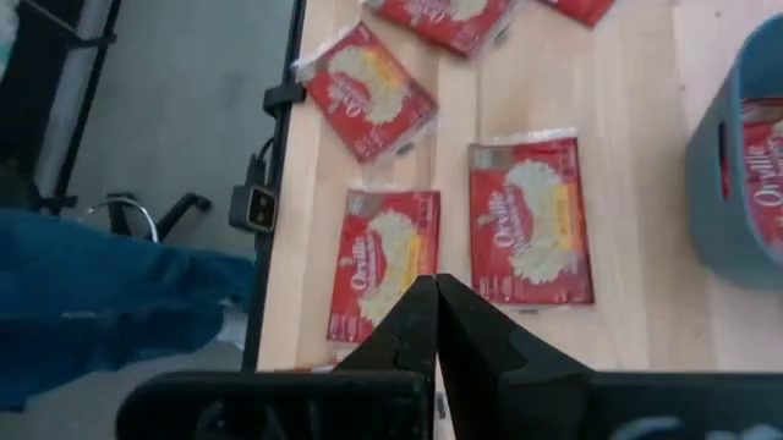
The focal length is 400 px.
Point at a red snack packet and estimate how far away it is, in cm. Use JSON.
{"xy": [373, 102], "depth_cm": 44.7}
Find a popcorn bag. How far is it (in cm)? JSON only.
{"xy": [387, 254], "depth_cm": 39.7}
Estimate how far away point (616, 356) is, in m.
0.33
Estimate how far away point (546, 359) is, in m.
0.06
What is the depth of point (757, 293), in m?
0.32
